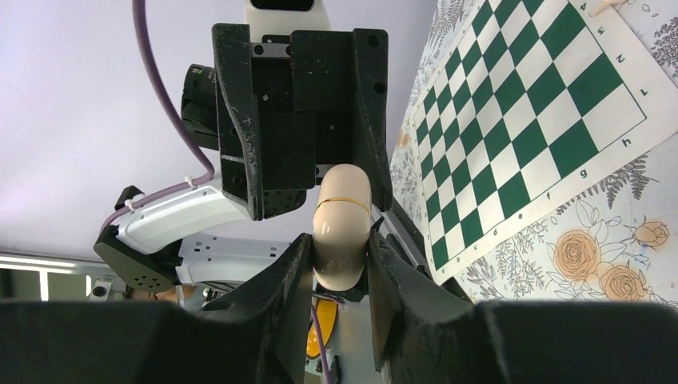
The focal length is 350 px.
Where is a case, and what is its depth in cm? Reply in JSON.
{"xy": [342, 225], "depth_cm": 12.6}
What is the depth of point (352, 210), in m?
0.13
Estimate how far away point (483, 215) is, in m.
0.39
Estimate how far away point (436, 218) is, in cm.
49.2
